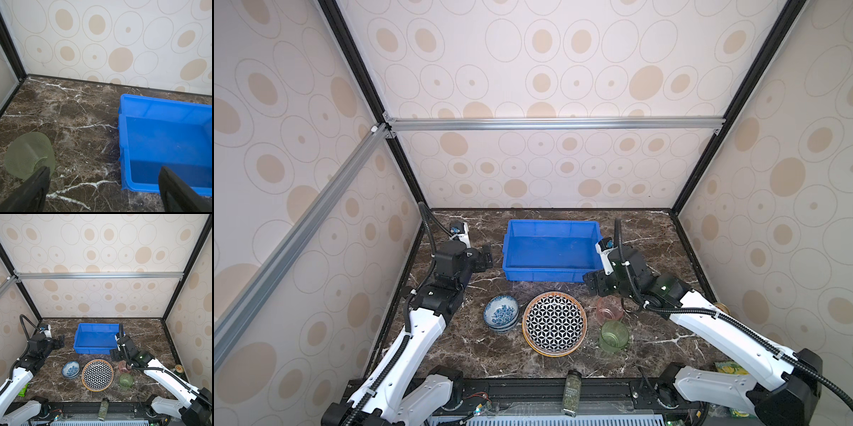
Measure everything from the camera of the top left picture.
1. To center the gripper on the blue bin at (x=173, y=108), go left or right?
right
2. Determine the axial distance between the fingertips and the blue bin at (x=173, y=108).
~29.1 cm
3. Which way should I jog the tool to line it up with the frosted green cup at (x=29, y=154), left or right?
left
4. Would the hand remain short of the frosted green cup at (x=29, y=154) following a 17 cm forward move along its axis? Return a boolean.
false
